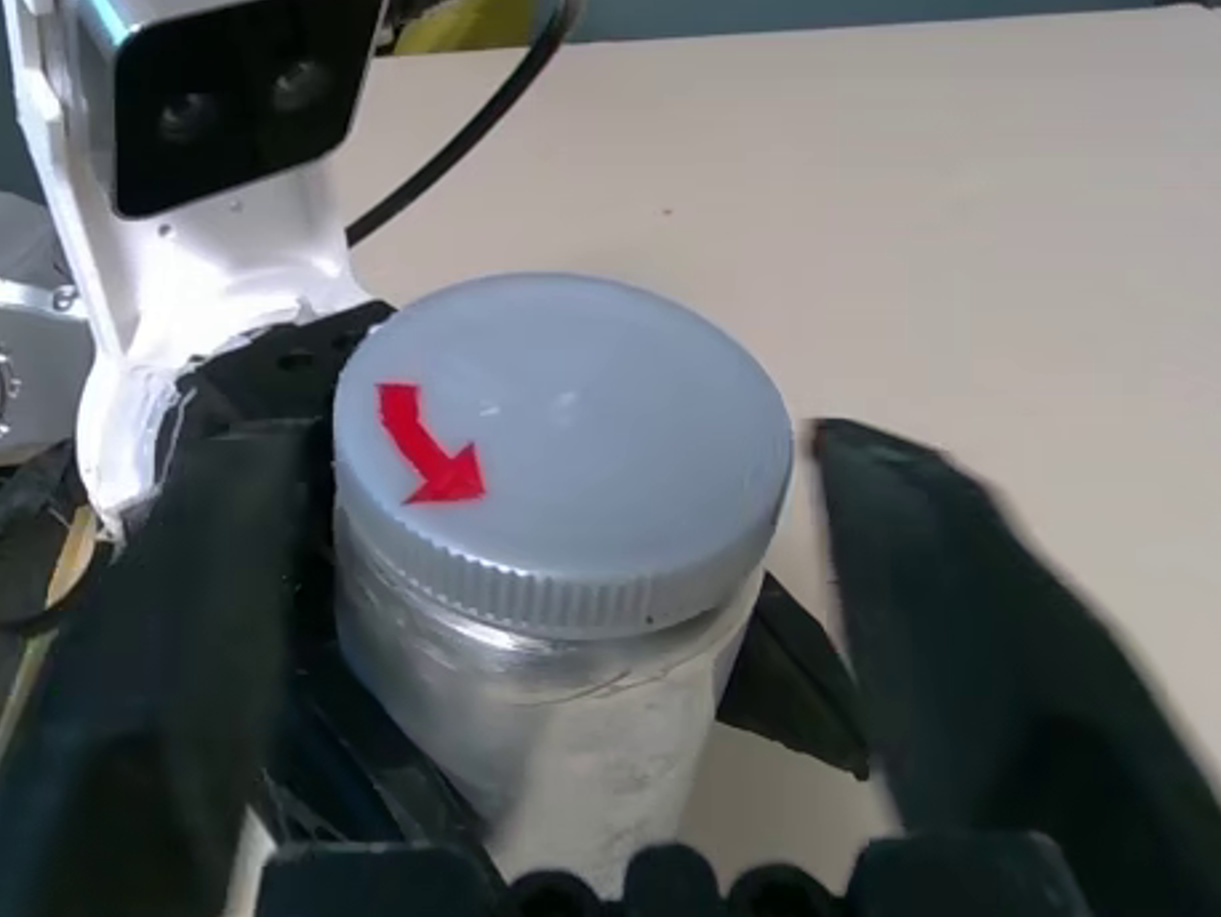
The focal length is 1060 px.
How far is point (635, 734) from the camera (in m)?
0.129
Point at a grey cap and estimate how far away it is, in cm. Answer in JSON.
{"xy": [566, 457], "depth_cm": 12.0}
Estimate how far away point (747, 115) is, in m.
0.631
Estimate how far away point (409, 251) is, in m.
0.527
